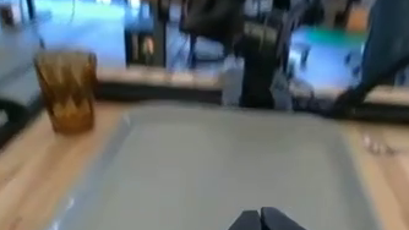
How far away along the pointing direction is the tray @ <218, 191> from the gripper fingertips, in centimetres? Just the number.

37.6

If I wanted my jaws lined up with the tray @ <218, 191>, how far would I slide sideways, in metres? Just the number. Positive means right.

-0.015

